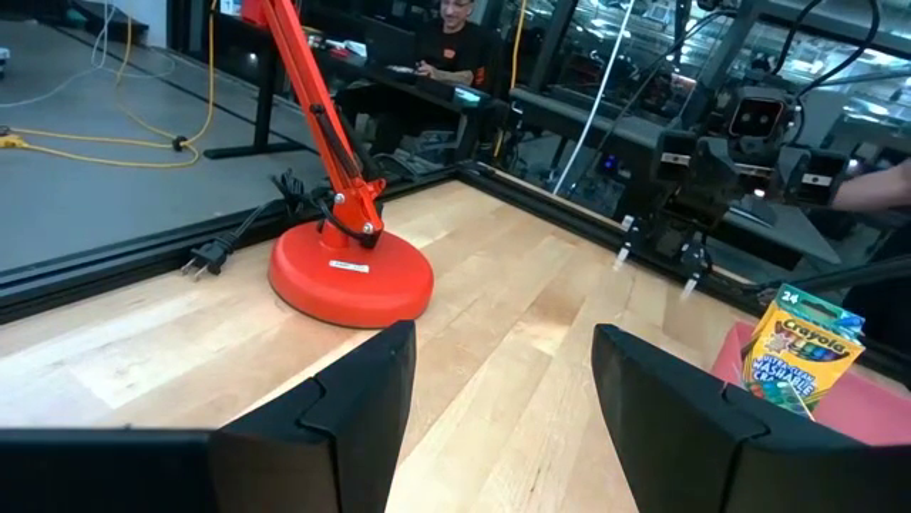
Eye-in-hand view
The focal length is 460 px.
Aiming the tool tip at the small yellow-green printed crayon box at 804,348 without moving forward requires 303mm to the right and 161mm down.
The photo places the small yellow-green printed crayon box at 804,348 at a depth of 415mm.
